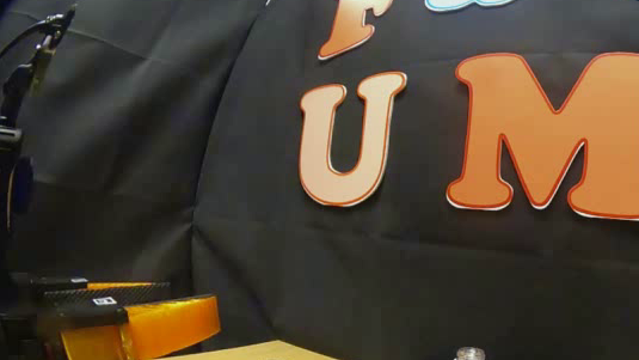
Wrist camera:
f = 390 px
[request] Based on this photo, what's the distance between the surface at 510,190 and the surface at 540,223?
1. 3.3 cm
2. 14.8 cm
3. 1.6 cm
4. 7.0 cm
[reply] 4. 7.0 cm
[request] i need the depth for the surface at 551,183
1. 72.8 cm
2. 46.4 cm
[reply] 2. 46.4 cm
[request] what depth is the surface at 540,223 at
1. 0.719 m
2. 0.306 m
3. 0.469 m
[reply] 3. 0.469 m
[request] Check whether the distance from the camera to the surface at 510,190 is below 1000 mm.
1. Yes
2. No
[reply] 1. Yes
